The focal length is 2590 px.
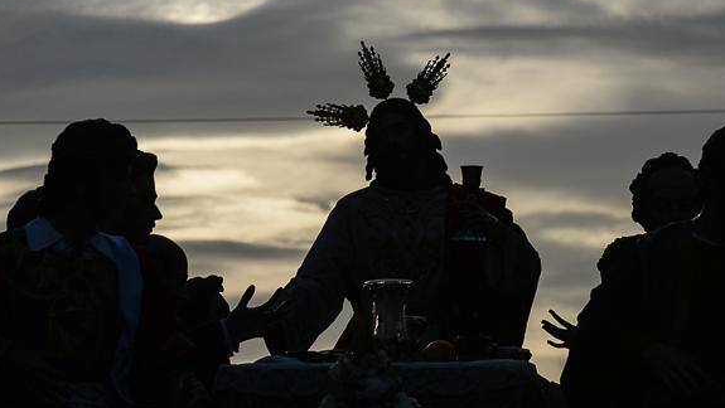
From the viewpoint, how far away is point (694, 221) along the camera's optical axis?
61.5 feet

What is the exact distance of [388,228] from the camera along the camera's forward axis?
20.3m

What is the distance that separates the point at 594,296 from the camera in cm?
1849

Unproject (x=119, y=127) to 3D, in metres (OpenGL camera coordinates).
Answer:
(-1.68, 0.53, -18.00)

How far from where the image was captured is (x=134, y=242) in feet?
63.0

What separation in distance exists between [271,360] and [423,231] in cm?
314

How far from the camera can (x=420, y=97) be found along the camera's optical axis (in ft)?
67.0

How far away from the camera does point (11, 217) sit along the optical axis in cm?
1956

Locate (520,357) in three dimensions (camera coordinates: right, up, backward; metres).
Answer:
(1.07, -1.04, -17.66)

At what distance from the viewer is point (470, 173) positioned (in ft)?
67.1

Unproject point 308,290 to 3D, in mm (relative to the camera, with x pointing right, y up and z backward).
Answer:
(-421, -671, -20184)

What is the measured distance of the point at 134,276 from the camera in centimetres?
1779

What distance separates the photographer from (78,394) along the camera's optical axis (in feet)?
56.7
